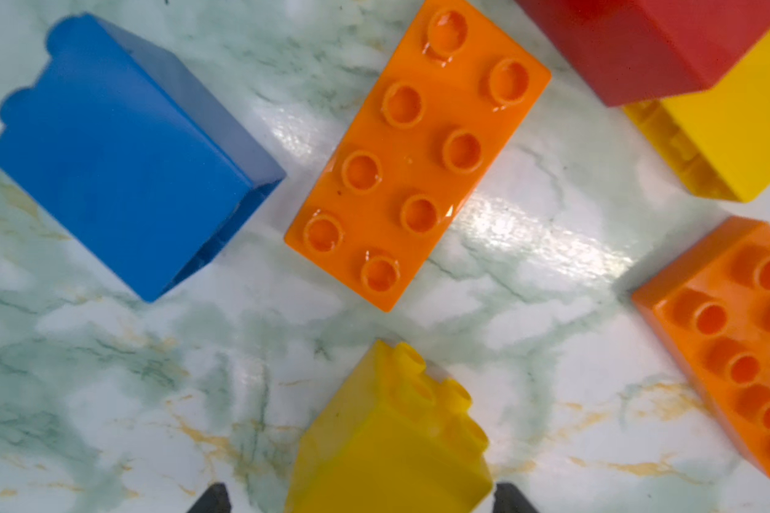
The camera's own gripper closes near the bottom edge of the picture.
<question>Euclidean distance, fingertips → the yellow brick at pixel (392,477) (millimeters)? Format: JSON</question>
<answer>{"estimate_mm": 14}</answer>
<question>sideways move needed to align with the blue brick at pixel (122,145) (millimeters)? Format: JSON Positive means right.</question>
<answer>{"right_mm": -42}</answer>
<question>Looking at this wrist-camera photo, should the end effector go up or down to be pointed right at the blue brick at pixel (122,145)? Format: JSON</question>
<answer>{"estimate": "up"}</answer>
